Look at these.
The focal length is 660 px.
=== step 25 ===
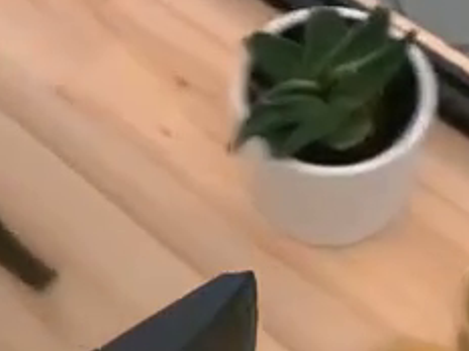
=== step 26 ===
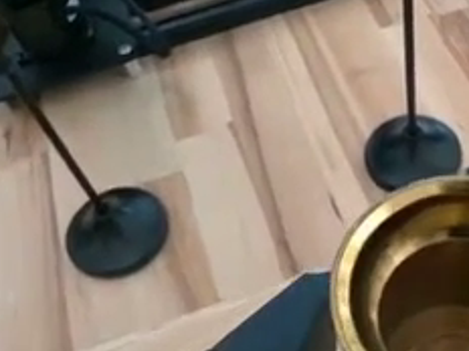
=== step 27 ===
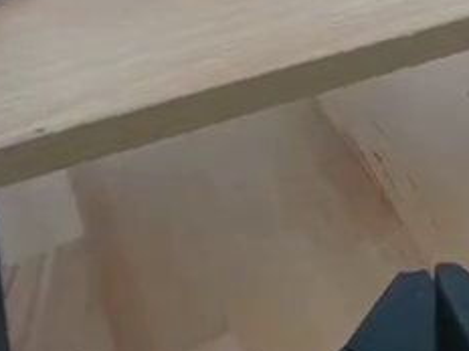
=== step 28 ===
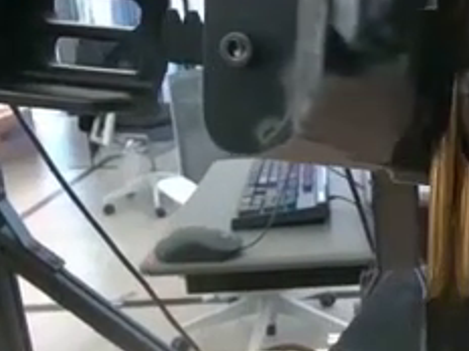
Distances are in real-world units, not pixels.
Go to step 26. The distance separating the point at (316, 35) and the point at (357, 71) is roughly 5.7 centimeters.
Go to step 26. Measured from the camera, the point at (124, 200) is 47.9 centimeters away.
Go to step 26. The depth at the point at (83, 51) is 56.3 centimeters.
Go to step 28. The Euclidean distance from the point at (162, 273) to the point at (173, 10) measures 84.3 centimeters.
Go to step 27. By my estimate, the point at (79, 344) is 29.3 centimeters from the camera.
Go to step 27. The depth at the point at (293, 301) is 28.8 centimeters.
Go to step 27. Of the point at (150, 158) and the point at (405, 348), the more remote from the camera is the point at (150, 158).
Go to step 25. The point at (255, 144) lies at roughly 23.8 centimeters from the camera.
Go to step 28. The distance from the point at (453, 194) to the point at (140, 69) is 7.2 centimeters.
